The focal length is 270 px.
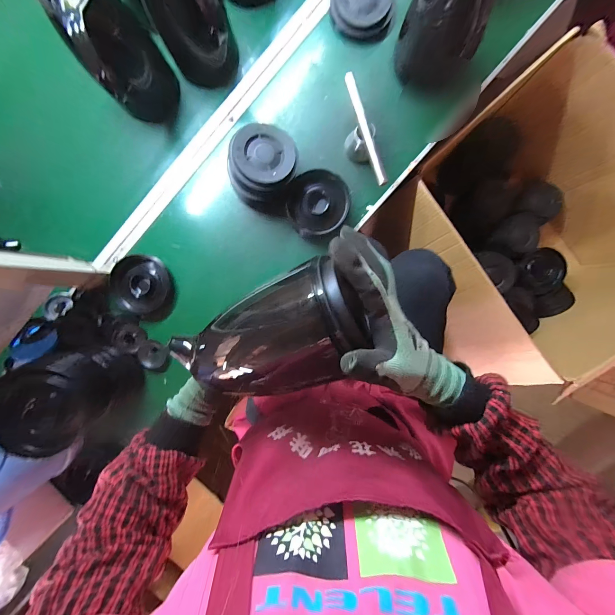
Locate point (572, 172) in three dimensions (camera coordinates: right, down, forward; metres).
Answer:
(0.782, -0.398, 0.811)

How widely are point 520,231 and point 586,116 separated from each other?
0.304 meters

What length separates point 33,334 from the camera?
1.836 ft

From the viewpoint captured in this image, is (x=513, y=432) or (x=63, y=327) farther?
(x=63, y=327)

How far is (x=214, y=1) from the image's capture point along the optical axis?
445mm

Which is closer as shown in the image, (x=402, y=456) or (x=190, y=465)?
(x=402, y=456)

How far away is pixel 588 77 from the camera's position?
0.634 m

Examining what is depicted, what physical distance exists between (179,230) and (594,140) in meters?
1.081

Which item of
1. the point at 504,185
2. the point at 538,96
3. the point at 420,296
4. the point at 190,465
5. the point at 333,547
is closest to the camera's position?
the point at 333,547

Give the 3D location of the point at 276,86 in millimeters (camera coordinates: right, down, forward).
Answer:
(-62, -445, 553)

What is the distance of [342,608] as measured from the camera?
6.65 inches

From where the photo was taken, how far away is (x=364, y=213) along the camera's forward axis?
56.7 cm

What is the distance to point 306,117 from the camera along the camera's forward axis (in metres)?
0.561

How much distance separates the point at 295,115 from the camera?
562 mm

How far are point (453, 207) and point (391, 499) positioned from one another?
1014 mm

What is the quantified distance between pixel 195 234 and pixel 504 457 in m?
0.622

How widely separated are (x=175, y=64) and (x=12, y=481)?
32.01 inches

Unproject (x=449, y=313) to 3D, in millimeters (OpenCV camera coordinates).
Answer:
(384, 16, 745)

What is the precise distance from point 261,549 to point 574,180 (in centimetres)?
116.7

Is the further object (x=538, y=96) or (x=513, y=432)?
(x=538, y=96)

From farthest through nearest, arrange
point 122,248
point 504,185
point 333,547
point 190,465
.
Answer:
point 504,185, point 122,248, point 190,465, point 333,547

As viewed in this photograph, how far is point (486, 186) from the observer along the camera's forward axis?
2.901 feet

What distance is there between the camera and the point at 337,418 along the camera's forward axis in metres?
0.376
